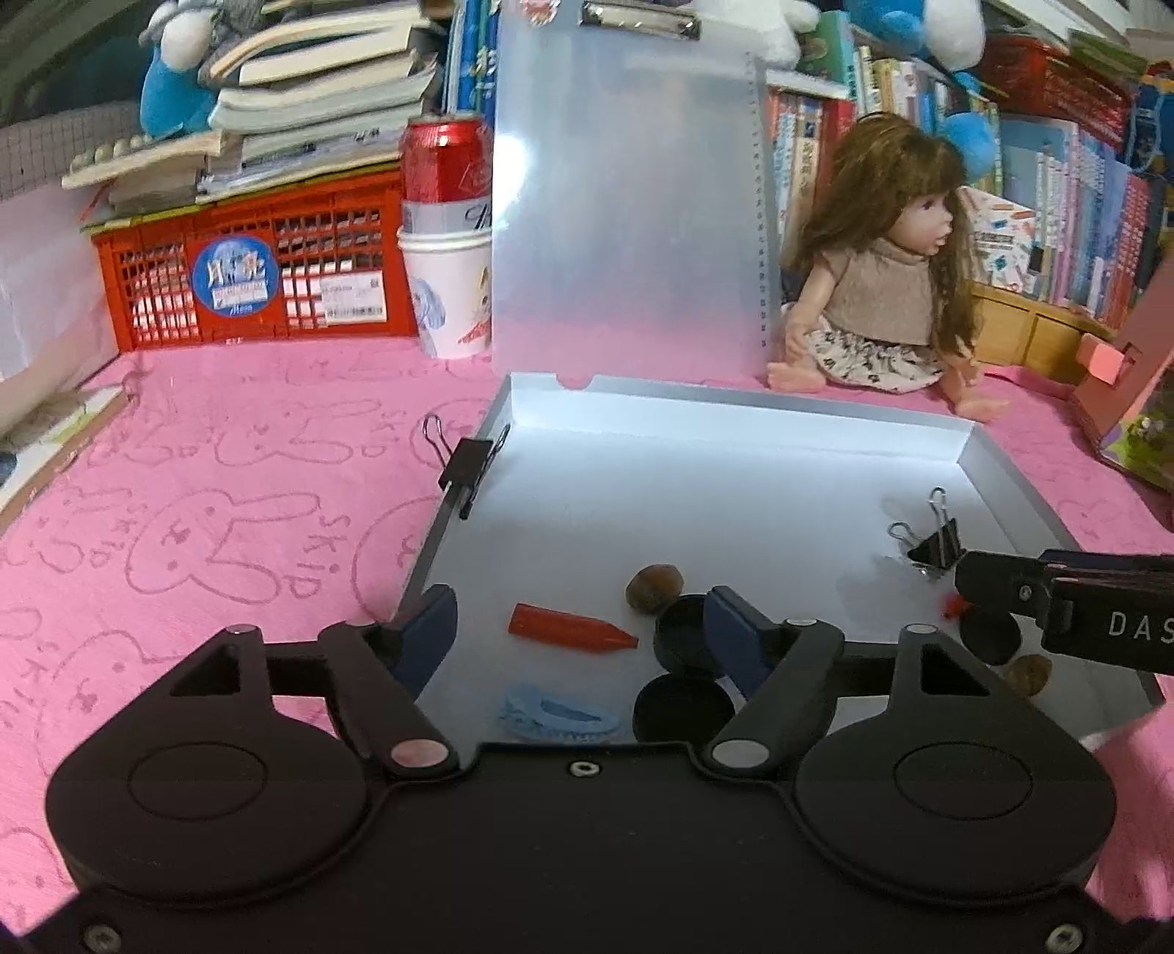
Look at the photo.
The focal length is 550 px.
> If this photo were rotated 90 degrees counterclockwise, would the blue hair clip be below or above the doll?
below
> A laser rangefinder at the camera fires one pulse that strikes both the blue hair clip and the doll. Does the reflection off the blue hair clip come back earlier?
yes
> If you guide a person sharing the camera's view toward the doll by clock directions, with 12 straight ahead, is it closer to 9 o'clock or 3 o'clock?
3 o'clock
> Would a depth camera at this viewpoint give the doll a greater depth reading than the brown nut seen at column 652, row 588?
yes
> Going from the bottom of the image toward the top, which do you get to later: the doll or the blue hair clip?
the doll
